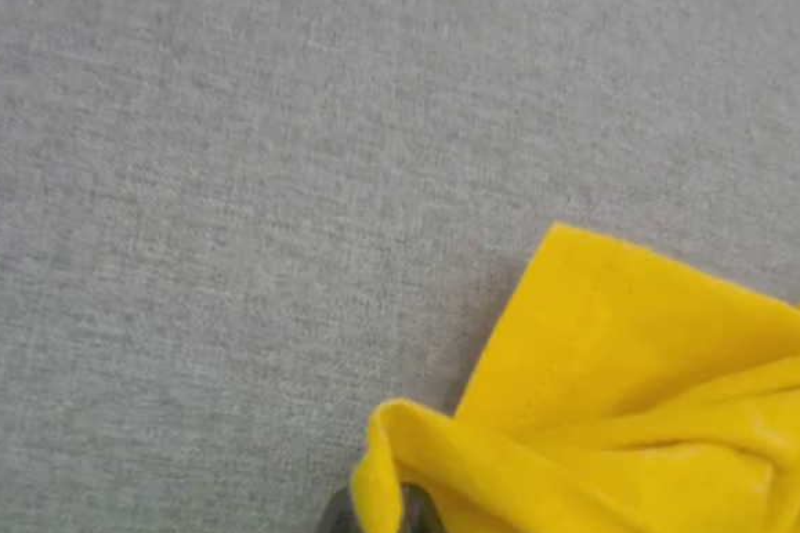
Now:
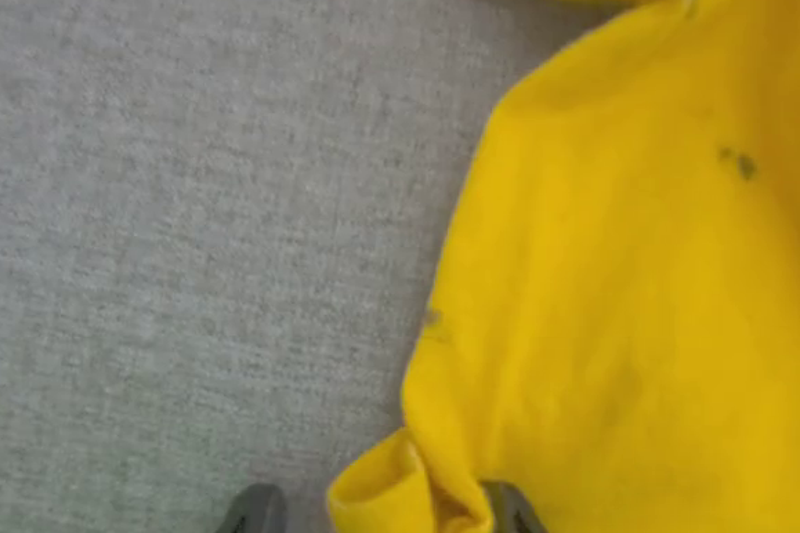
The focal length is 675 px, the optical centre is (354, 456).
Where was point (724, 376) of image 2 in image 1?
out of view
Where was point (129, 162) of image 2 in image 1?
out of view
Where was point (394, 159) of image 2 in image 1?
out of view
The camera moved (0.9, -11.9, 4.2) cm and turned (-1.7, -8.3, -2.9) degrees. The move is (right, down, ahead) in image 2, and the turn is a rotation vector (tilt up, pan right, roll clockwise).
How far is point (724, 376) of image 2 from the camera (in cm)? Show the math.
Match in image 1: out of view, so can't triangulate
Depth ≈ 9.7 cm
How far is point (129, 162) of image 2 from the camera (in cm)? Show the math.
Match in image 1: out of view, so can't triangulate
Depth ≈ 10.4 cm
